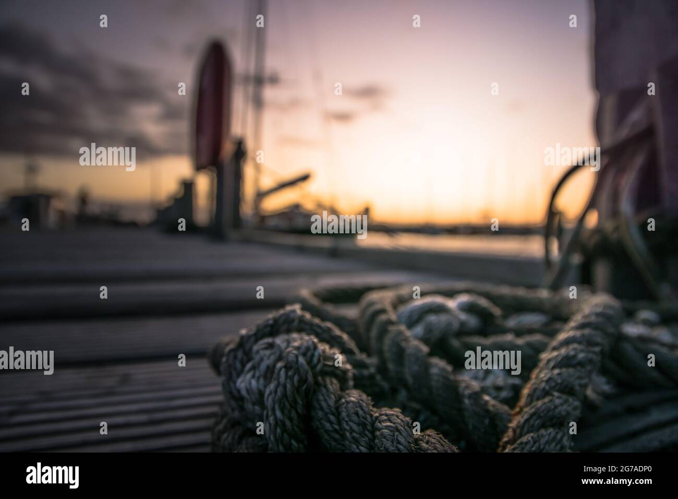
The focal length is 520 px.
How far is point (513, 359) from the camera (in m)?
0.51
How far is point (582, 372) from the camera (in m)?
0.41
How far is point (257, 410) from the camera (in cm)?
37.5
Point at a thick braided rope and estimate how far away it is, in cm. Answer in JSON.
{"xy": [303, 394], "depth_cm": 35.6}
